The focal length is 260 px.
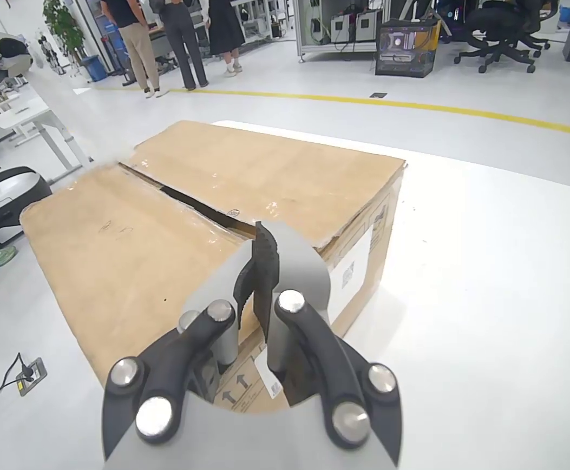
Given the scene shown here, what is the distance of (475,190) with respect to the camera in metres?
0.408

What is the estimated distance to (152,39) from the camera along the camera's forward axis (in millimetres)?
4066

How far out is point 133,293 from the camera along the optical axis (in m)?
0.148

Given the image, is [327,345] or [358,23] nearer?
[327,345]

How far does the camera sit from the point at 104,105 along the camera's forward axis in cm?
366.7

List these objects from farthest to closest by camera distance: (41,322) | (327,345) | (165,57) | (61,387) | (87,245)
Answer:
(165,57), (41,322), (61,387), (87,245), (327,345)

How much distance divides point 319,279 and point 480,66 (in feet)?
10.459

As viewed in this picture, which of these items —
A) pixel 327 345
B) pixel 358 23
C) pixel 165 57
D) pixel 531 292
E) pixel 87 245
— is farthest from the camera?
pixel 165 57

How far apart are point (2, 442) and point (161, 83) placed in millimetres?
4494

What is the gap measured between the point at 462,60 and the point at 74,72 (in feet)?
23.248

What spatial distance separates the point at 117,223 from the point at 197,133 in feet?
0.517

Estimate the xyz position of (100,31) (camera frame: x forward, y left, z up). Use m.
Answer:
(4.317, 3.385, 3.775)

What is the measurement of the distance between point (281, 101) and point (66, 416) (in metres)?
2.707

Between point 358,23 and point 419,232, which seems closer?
point 419,232

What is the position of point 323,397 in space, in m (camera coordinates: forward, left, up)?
(0.063, -0.009, -0.041)

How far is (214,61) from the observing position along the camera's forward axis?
4290 millimetres

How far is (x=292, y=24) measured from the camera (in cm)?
494.5

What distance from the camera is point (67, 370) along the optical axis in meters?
0.885

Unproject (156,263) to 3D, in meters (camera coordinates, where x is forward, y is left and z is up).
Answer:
(0.163, 0.086, -0.019)

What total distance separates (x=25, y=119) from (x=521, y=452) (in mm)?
2253

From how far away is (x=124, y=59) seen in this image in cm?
430.4

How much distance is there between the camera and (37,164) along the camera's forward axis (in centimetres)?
234.1

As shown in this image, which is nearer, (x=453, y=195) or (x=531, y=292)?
(x=531, y=292)
